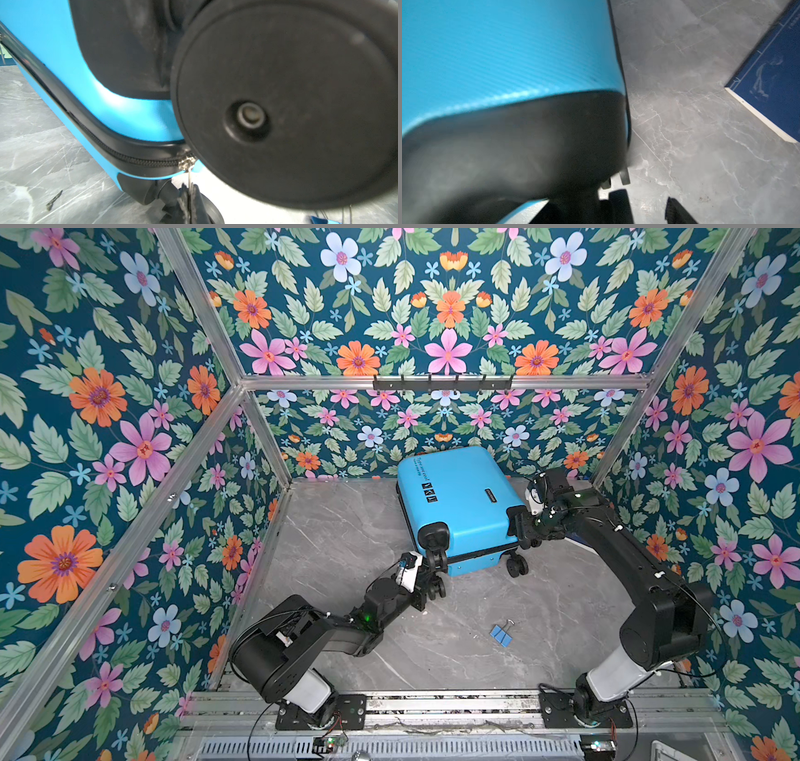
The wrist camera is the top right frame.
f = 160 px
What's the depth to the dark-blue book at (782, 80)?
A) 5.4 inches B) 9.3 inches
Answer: B
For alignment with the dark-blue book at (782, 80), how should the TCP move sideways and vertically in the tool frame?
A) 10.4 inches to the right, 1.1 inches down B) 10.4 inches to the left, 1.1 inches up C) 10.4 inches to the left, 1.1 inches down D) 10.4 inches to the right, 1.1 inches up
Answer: D
